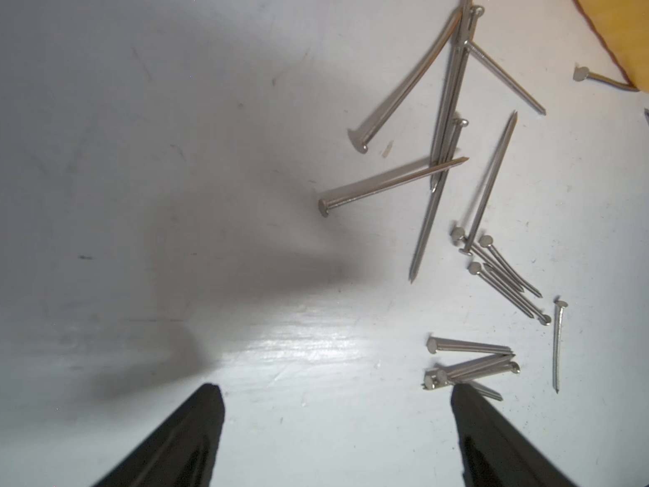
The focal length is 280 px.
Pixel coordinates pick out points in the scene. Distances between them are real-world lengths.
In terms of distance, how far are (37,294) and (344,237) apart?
0.324ft

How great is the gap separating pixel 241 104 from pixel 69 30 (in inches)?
1.76

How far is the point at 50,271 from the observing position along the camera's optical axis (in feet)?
0.282

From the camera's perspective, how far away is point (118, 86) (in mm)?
83

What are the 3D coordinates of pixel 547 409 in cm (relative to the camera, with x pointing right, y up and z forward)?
(17.5, -12.1, 21.1)

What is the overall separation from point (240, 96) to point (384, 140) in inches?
2.27

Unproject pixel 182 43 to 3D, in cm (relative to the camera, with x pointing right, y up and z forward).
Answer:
(-4.3, 5.6, 8.6)

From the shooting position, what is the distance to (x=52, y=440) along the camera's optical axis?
0.095m

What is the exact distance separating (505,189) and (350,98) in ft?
0.332

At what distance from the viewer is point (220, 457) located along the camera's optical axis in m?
0.118

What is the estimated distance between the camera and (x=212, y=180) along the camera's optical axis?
9.6cm

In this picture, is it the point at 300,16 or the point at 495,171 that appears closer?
the point at 300,16

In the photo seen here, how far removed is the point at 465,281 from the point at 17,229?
177mm

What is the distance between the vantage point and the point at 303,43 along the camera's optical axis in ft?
0.318

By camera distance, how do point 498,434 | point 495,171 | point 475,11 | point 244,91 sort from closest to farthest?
point 498,434 → point 244,91 → point 475,11 → point 495,171

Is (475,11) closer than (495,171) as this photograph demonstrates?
Yes

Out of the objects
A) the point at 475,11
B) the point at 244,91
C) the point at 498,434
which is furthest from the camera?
the point at 475,11

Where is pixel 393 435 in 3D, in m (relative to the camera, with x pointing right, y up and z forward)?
(0.038, -0.098, 0.152)

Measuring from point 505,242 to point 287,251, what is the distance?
12.7 centimetres

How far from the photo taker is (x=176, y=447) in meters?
0.075

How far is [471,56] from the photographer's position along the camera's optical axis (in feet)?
0.403

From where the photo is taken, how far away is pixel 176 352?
10.3cm

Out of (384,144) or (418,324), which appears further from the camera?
(418,324)
